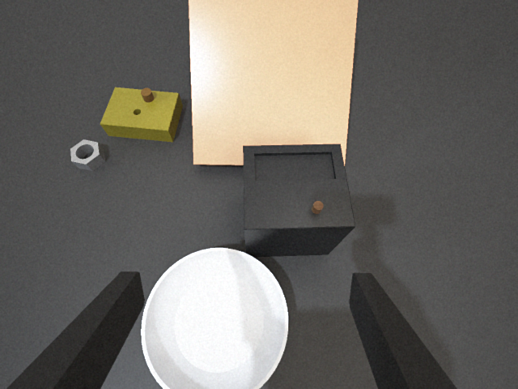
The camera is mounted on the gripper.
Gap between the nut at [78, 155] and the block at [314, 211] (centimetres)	14 cm
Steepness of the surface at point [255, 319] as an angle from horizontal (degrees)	0°
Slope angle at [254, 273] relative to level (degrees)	59°
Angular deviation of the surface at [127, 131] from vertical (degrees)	0°
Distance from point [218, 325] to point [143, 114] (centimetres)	21 cm
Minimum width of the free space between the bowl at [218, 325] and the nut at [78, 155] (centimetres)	14 cm
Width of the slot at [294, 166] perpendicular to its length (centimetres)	2 cm
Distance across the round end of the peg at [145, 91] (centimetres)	1 cm
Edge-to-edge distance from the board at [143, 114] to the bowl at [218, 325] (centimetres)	13 cm
